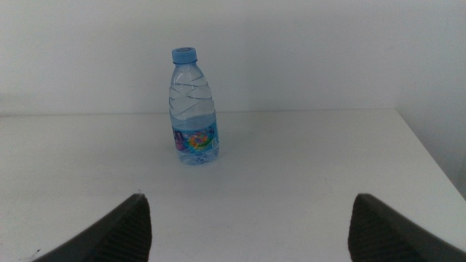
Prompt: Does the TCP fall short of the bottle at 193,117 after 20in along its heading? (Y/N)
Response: N

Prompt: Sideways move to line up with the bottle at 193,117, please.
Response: 61mm left

